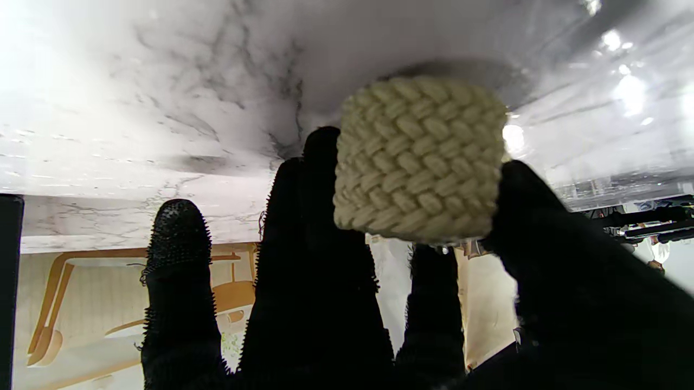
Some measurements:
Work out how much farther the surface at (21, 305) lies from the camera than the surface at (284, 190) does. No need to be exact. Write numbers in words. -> Thirty-one centimetres
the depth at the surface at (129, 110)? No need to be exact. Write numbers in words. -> Eight centimetres
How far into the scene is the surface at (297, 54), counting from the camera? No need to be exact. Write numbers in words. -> Six centimetres
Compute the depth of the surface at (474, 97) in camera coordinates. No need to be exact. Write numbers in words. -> Seven centimetres
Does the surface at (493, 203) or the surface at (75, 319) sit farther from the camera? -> The surface at (75, 319)
